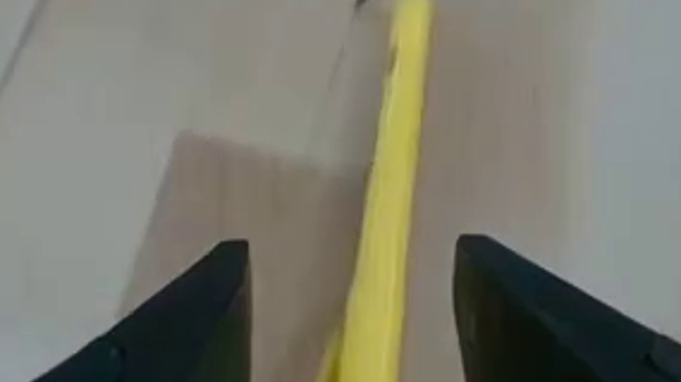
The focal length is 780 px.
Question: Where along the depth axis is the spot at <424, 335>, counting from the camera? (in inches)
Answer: 6.5 in

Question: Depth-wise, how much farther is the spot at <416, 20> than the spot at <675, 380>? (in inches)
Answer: 4.8 in

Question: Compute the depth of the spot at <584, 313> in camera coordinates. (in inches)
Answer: 3.3 in

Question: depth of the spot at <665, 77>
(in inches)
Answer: 7.8 in

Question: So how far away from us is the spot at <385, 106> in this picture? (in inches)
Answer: 7.2 in

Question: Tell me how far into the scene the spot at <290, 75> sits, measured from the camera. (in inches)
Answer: 7.3 in

